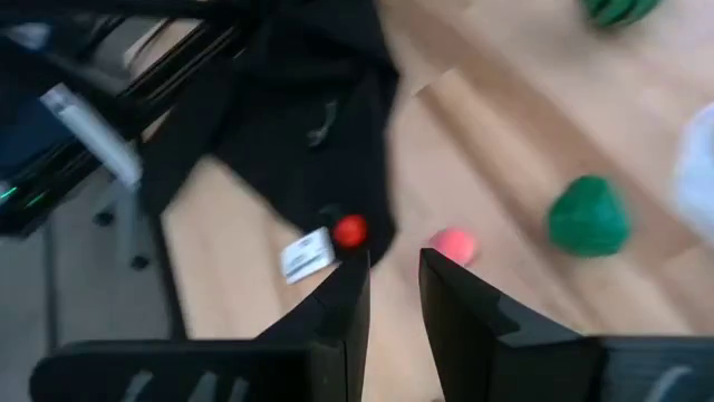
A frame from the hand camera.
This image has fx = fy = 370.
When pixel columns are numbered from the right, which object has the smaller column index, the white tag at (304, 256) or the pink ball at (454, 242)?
the pink ball
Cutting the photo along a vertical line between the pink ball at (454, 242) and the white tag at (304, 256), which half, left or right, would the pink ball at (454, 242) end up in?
right
